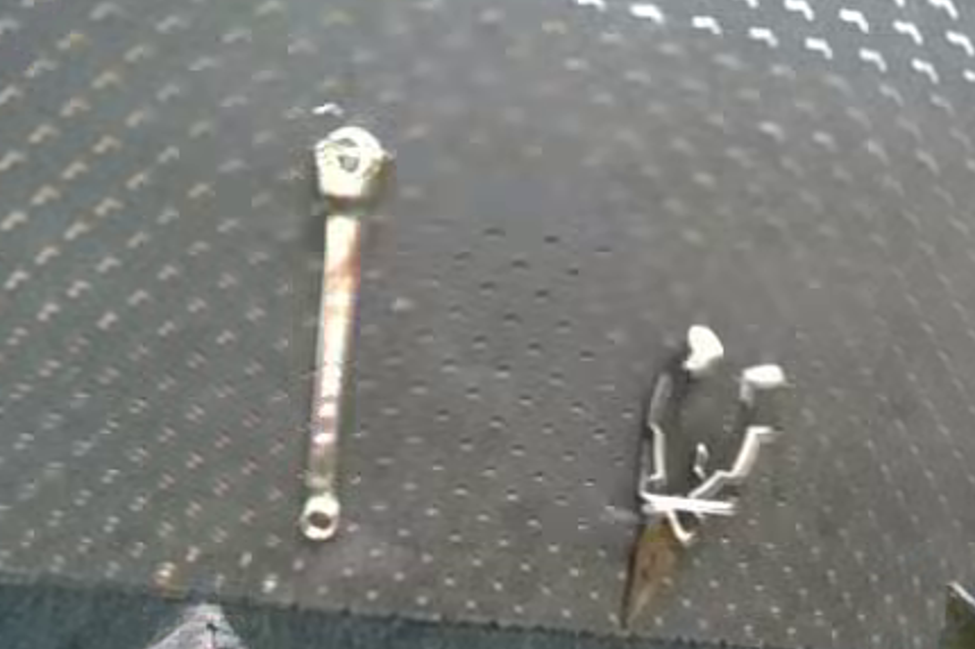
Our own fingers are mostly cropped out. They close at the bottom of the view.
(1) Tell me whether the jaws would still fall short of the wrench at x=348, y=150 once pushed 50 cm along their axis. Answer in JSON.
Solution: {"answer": false}
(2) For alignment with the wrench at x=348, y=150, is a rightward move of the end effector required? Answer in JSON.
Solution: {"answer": false}
